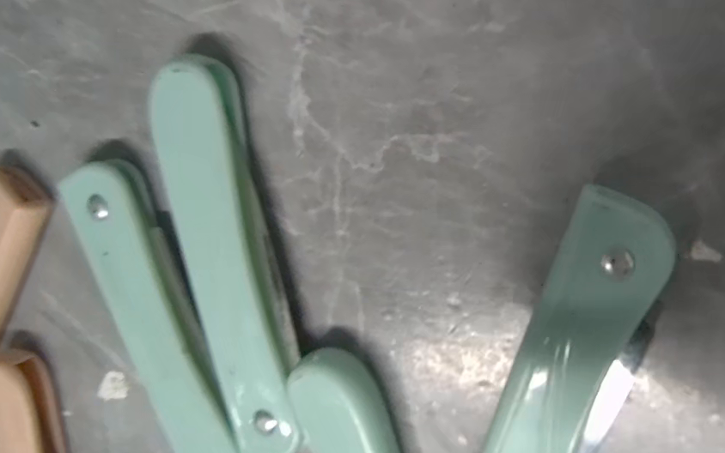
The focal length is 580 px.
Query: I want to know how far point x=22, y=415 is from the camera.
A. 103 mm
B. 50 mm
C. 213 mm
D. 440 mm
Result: C
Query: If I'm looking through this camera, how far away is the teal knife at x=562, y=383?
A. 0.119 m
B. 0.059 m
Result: A
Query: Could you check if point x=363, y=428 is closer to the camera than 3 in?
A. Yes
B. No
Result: B
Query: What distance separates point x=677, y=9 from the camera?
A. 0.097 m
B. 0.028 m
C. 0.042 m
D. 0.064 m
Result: A
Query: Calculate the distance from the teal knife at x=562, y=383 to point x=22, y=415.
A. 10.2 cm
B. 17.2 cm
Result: B
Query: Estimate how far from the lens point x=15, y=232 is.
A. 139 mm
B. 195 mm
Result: B
